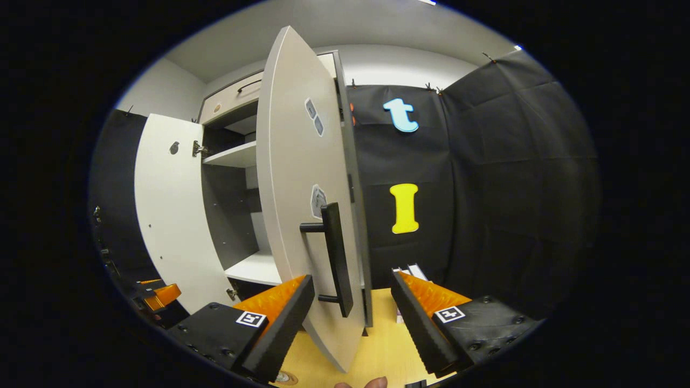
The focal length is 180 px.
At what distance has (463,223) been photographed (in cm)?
88.9

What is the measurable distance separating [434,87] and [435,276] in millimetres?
1676

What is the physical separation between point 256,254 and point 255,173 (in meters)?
0.408

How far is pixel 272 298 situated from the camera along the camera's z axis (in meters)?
0.094

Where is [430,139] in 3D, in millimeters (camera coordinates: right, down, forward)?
(540, -423, 954)

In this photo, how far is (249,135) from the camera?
0.673 meters

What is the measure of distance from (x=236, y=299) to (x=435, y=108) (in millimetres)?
1632

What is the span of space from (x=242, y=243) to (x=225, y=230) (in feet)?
0.393

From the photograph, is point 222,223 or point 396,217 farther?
point 396,217

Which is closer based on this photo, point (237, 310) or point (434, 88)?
point (237, 310)

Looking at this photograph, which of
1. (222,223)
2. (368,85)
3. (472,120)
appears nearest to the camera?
(222,223)

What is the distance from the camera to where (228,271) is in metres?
0.448

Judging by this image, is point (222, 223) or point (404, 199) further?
point (404, 199)

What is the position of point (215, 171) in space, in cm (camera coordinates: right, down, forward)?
(-47.0, -10.8, 48.4)

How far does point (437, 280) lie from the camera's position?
1.009 metres

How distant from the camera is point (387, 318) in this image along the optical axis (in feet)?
1.710

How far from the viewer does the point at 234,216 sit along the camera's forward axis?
1.906ft

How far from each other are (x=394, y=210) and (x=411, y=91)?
975mm

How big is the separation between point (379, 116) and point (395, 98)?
23.6 cm

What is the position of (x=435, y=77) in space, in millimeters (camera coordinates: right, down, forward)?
(776, -1194, 1005)

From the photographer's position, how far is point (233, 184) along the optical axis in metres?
0.593

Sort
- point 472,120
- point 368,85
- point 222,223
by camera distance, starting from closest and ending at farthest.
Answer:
point 222,223 → point 472,120 → point 368,85

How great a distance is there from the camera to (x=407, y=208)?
958 millimetres
